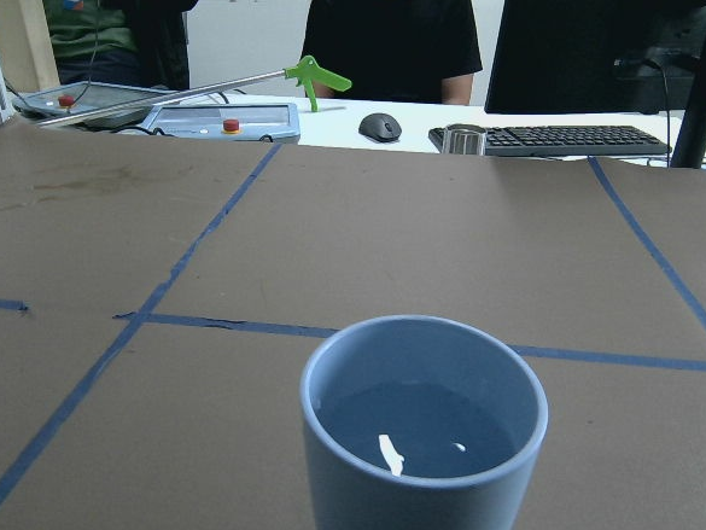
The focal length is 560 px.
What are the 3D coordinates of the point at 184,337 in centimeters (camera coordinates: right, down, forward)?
(-11.2, 4.8, 37.2)

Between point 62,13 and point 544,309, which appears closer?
point 544,309

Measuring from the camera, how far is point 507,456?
0.19 meters

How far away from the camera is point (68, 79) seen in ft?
5.19

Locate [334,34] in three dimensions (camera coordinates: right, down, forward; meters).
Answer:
(-0.048, -0.613, 1.477)

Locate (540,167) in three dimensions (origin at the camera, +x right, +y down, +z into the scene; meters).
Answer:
(0.230, -0.120, 0.683)

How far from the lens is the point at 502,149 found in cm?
101.7

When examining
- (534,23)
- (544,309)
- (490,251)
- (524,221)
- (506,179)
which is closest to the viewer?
(544,309)

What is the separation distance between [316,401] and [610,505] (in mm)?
169

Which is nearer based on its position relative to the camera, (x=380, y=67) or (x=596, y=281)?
(x=596, y=281)

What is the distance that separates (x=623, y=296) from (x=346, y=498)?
0.35 meters

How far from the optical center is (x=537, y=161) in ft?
2.29

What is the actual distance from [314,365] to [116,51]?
5.553 feet

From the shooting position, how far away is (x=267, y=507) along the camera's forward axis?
261 millimetres

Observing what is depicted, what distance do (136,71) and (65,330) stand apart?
1.48 meters

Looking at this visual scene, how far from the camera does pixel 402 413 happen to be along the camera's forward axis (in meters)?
0.22

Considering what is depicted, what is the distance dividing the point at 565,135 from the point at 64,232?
920 mm

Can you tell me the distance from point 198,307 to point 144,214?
0.596 feet

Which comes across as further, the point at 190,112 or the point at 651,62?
the point at 190,112

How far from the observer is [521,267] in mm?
466

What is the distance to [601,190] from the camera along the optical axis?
0.62 m

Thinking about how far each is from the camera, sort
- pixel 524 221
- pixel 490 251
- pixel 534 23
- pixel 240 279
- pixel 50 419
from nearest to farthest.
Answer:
pixel 50 419 < pixel 240 279 < pixel 490 251 < pixel 524 221 < pixel 534 23

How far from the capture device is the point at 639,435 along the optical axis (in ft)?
1.00
